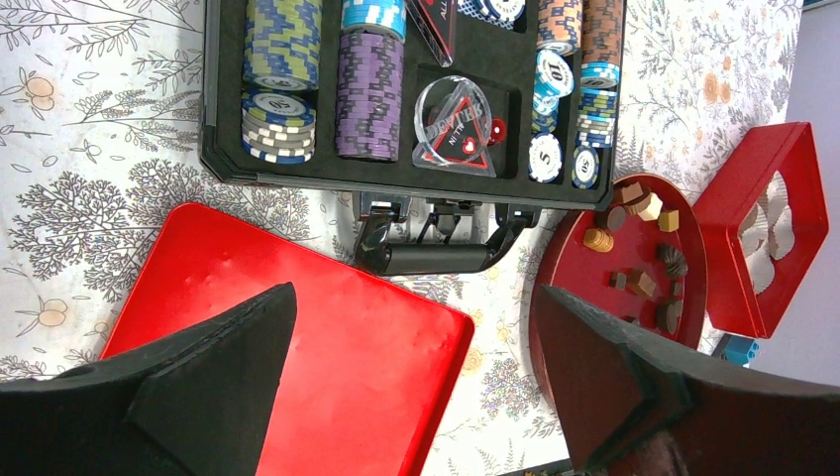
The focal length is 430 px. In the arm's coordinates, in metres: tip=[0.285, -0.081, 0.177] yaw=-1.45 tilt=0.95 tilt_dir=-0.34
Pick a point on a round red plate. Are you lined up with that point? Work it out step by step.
Round red plate: pixel (576, 268)
Spot straight below the gripper: (290, 258)
Gap right in the image ≈ 0.291 m
Gap up in the image ≈ -0.024 m
Image right, in the arm's axes = (cos(yaw), sin(yaw)) = (cos(-1.45), sin(-1.45)) = (0.121, -0.993)
Image up, in the arm's axes = (-sin(yaw), cos(yaw)) = (0.993, 0.121)
Move = gap right * image right + gap up * image up = 0.291 * (0.121, -0.993) + (-0.024) * (0.993, 0.121) = (0.011, -0.292) m
Goal = tip + move = (0.285, -0.081) + (0.011, -0.292) = (0.296, -0.373) m
Distance to move = sqrt(0.011^2 + (-0.292)^2) = 0.292 m
Lined up (within 0.02 m)? 0.292 >= 0.02, so no
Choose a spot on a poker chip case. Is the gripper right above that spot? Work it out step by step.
Poker chip case: pixel (497, 52)
Spot straight below the gripper: (290, 258)
Gap right in the image ≈ 0.134 m
Gap up in the image ≈ 0.146 m
Image right, in the arm's axes = (cos(yaw), sin(yaw)) = (cos(-1.45), sin(-1.45)) = (0.121, -0.993)
Image up, in the arm's axes = (-sin(yaw), cos(yaw)) = (0.993, 0.121)
Move = gap right * image right + gap up * image up = 0.134 * (0.121, -0.993) + 0.146 * (0.993, 0.121) = (0.161, -0.115) m
Goal = tip + move = (0.285, -0.081) + (0.161, -0.115) = (0.446, -0.196) m
Distance to move = sqrt(0.161^2 + (-0.115)^2) = 0.198 m
Lined up (within 0.02 m)? 0.198 >= 0.02, so no
